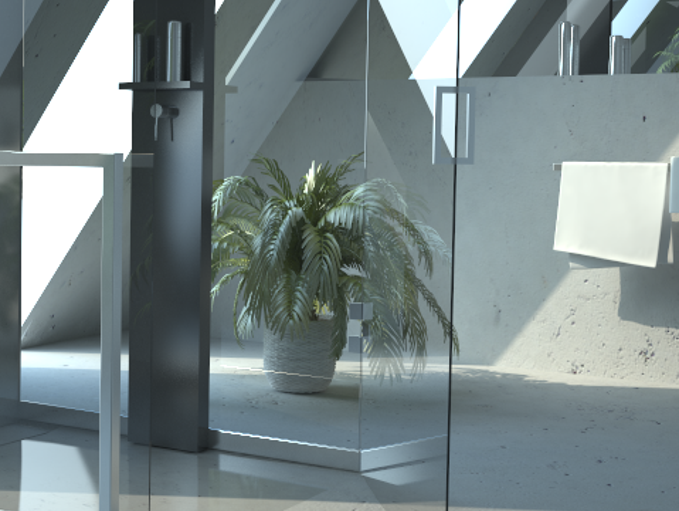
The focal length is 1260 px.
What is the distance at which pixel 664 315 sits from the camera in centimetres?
513

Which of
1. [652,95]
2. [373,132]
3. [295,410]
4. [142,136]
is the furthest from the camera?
[652,95]

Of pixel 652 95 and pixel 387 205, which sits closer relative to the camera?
pixel 387 205

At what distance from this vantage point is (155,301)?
3.71 metres

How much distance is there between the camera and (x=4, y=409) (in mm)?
2761

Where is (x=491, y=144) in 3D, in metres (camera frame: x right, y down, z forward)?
(0.64, -0.47, 5.41)

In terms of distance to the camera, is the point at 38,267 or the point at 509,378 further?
the point at 509,378

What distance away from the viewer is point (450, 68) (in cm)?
249

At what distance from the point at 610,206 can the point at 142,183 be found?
2835mm

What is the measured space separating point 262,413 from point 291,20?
3.69ft

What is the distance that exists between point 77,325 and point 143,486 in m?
0.37

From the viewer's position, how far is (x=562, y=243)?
5.09m

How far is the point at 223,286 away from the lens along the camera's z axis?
144 inches

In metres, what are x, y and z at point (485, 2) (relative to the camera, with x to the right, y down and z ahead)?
(0.63, -1.10, 5.51)

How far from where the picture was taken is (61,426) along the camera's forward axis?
2690 mm

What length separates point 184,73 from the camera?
3.62 m

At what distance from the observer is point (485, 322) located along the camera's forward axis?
5.47 meters

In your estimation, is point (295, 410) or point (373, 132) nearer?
point (373, 132)

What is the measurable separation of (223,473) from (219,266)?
609 millimetres

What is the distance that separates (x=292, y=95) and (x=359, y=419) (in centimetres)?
92

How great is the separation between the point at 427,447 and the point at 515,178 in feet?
9.38

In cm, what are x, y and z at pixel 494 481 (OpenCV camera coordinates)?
(41, 61, 345)

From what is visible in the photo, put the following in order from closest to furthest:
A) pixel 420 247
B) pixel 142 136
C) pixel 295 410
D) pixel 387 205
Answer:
pixel 142 136 < pixel 420 247 < pixel 387 205 < pixel 295 410
